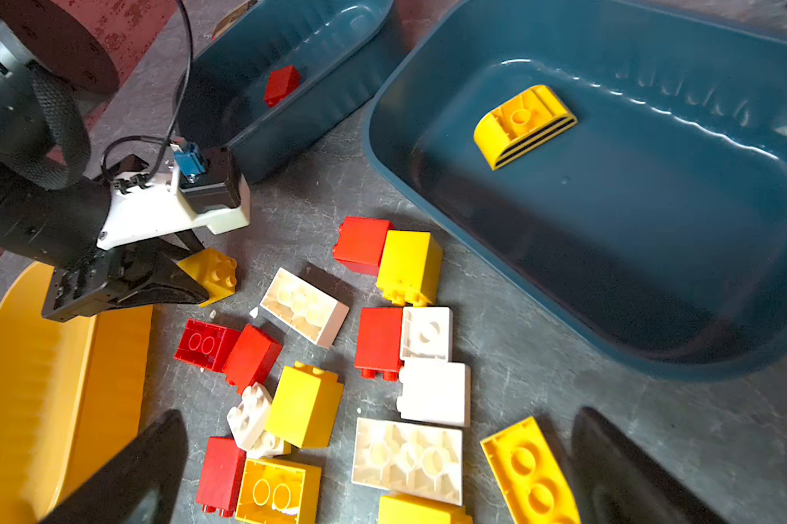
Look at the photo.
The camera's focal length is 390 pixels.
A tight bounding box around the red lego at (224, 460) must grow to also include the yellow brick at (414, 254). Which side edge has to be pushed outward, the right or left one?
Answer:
Right
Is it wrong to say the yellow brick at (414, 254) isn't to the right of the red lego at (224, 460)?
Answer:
Yes
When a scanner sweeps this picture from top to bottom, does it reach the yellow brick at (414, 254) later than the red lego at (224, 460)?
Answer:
No
